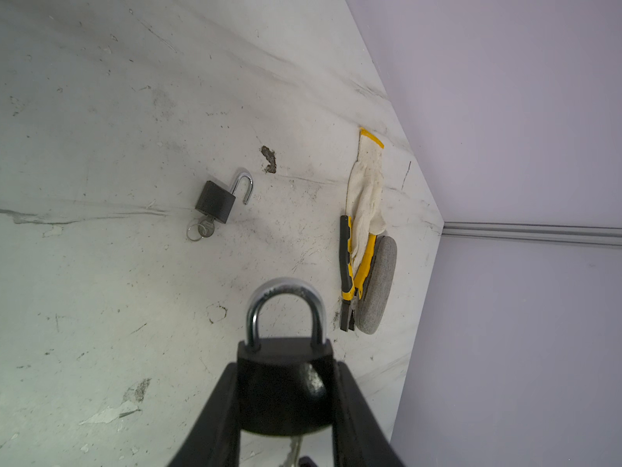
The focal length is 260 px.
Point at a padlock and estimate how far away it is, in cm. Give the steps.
Pixel: (284, 367)
Edge pixels: (237, 356), (332, 356)
Span in pixels = 332 − 237 = 95 px
Real span ≈ 3.1 cm
Distance from the camera = focal length × real span / span in pixels = 260 × 3.1 / 95 = 8.5 cm
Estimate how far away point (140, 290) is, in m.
0.22
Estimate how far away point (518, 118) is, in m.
0.45
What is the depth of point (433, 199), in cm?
68.0
